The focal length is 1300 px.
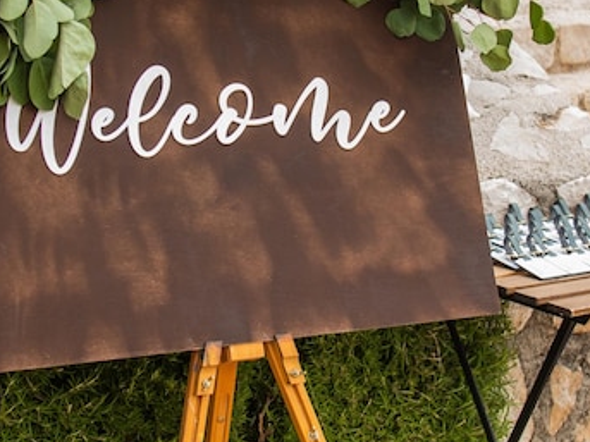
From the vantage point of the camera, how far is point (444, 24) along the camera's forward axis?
5.99ft

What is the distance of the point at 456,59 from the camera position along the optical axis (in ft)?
6.09

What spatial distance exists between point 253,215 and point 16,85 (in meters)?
0.35

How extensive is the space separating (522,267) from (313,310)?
528 mm

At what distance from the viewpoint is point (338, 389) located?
2.20 meters

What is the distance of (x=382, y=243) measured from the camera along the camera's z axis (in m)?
1.78

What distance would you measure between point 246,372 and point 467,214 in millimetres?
516

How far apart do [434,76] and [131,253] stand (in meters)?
0.51

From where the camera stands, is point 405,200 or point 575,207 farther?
point 575,207

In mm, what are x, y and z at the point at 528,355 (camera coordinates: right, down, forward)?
(446, 256, 2478)

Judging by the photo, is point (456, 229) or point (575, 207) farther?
point (575, 207)

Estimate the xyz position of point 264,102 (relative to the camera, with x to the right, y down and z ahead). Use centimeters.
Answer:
(-4, -16, 175)

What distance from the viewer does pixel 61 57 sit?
5.18 feet

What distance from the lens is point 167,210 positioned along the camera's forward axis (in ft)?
5.55

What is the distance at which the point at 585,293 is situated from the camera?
198cm

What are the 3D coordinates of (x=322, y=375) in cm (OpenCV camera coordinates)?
(5, 26, 218)

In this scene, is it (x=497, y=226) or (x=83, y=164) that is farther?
(x=497, y=226)

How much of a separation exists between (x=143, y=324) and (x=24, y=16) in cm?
41

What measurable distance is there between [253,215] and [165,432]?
0.51 m

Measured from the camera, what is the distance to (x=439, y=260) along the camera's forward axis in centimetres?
181

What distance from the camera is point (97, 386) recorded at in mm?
2004
